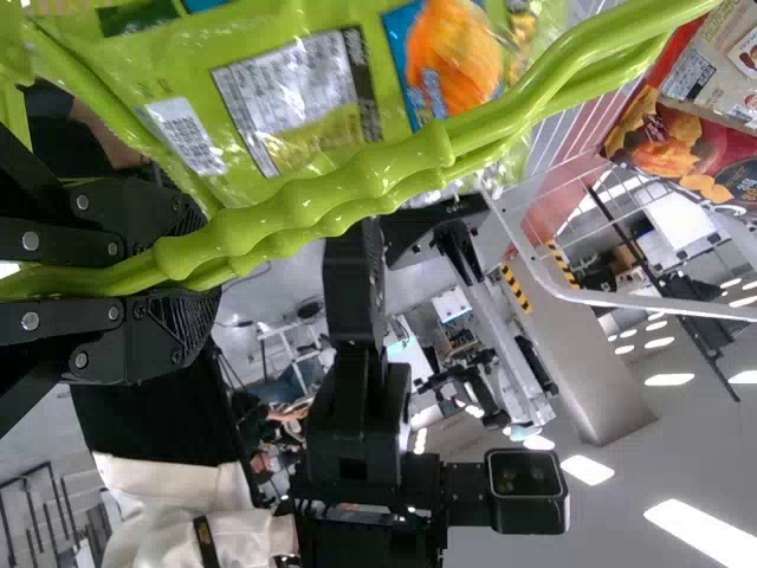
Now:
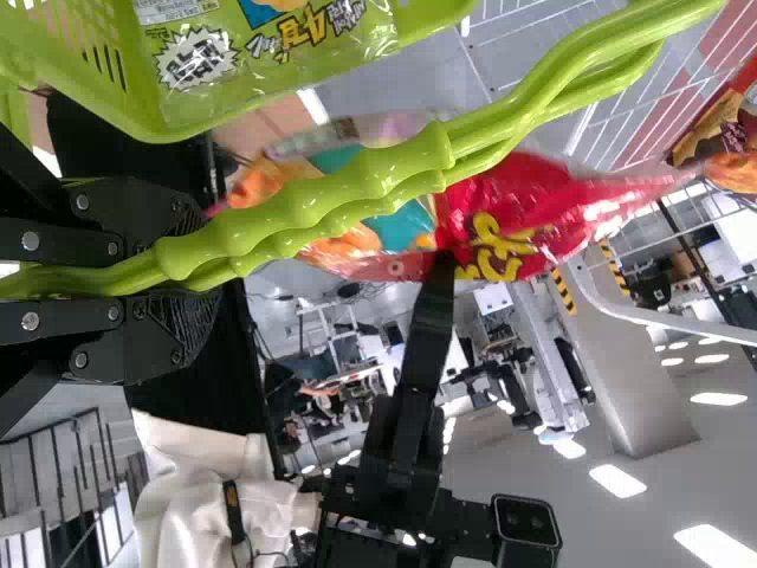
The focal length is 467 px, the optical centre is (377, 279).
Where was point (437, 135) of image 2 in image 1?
moved
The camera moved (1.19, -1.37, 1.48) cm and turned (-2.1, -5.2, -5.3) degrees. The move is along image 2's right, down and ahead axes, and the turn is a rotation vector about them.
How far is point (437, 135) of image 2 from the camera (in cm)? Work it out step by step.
Same point in image 1: it moved, so can't triangulate
Depth by eye: about 13.0 cm
